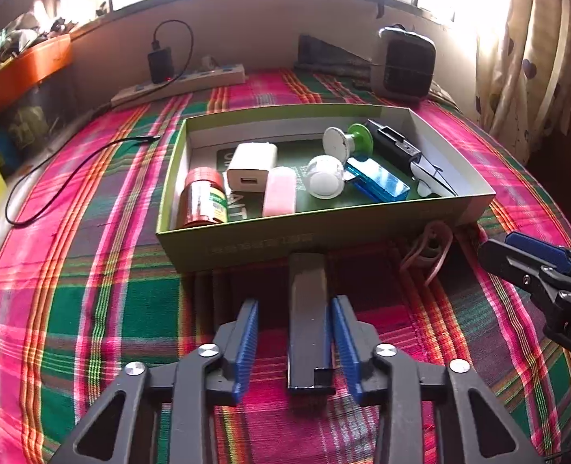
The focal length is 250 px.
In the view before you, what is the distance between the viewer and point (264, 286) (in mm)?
136

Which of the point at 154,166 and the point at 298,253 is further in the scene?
the point at 154,166

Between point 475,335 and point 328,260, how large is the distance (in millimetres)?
108

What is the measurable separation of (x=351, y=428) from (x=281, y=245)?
0.332ft

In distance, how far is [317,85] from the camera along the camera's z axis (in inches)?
15.04

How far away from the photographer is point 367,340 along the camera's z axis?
0.266ft

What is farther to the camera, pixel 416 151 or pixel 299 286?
pixel 416 151

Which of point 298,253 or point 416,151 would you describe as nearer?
point 298,253

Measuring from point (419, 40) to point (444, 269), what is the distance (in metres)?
0.383

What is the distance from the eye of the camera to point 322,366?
0.095 m

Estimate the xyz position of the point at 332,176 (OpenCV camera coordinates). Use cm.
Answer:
(3.1, -3.8, 16.5)

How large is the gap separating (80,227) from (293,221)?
187 mm

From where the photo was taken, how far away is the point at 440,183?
0.536 feet

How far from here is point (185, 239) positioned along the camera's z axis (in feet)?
0.382

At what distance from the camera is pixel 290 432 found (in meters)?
0.086

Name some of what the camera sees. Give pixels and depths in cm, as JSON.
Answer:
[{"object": "long black glossy bar", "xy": [309, 320], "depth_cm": 10.9}, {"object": "plaid cloth", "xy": [91, 307], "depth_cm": 12.0}, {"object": "green box", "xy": [254, 242], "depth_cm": 12.9}]

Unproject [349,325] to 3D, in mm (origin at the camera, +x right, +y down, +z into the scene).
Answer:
(25, 36, 90)

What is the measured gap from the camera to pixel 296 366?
0.096m
